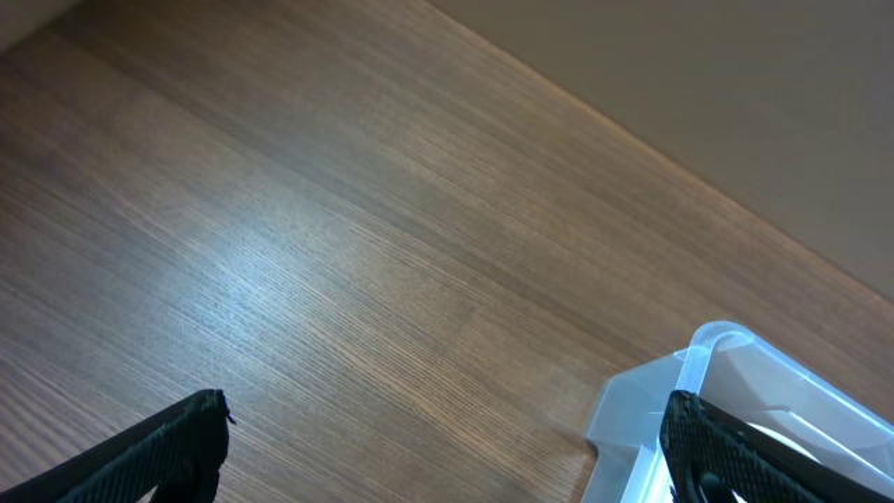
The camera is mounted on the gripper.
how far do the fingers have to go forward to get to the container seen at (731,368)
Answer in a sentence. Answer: Depth-wise, along the approach, the container seen at (731,368) lies in front of the fingers by 168 mm.
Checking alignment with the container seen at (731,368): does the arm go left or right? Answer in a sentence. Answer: For alignment with the container seen at (731,368), the direction of travel is right.
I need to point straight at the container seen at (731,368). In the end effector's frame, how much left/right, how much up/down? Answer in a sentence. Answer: In the end effector's frame, pointing the fingers straight at the container seen at (731,368) calls for a shift of 191 mm to the right and 131 mm down.
